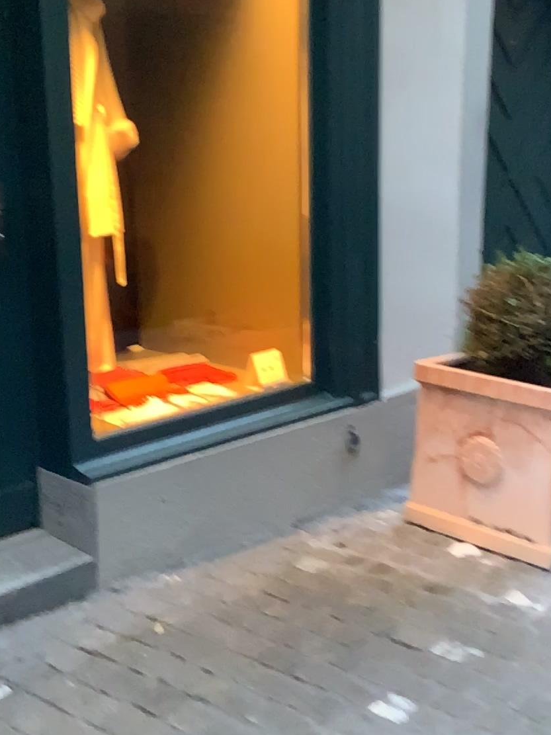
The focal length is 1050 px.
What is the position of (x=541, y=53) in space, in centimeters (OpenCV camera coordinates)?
(119, -140, 464)

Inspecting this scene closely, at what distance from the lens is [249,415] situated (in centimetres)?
337

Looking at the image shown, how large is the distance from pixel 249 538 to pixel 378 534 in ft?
1.47

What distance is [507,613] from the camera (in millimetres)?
2961

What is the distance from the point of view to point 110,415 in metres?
3.21

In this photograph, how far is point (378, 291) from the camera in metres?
3.63

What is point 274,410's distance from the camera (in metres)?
3.44

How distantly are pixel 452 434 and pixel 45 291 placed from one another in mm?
1405

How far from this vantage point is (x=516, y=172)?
185 inches

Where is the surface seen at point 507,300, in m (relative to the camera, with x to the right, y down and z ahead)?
(0.74, -0.21, 3.34)

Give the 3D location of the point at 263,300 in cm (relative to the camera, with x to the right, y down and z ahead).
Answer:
(-5, -26, 416)

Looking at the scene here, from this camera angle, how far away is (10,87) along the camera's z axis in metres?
2.84

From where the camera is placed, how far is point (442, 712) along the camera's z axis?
243 centimetres

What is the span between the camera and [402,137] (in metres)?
3.64
